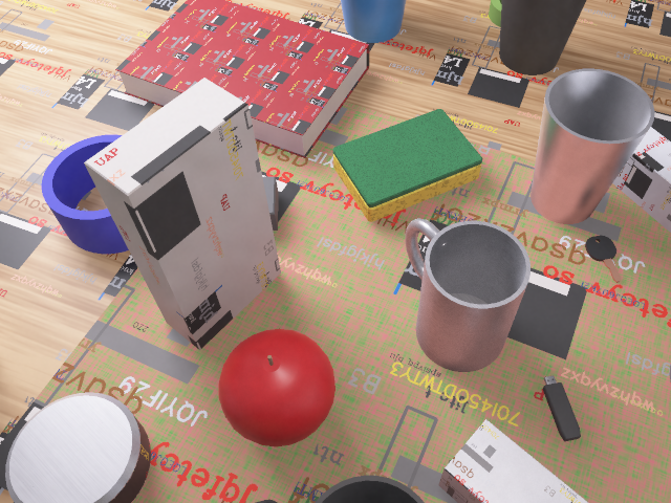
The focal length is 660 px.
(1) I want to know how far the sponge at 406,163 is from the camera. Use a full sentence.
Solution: In this image, the depth of the sponge at 406,163 is roughly 57.9 centimeters.
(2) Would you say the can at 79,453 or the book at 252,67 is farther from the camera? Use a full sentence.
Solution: Of the can at 79,453 and the book at 252,67, the one with the larger depth is the book.
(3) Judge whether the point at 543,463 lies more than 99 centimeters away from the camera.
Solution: no
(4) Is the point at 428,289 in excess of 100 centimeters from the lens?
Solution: no
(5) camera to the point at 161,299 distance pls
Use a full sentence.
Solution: The depth of the point at 161,299 is 47.9 centimeters.
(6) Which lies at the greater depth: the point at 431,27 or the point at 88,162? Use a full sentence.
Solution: Comparing how far the point at 431,27 and the point at 88,162 are from the camera, the farther is the point at 431,27.
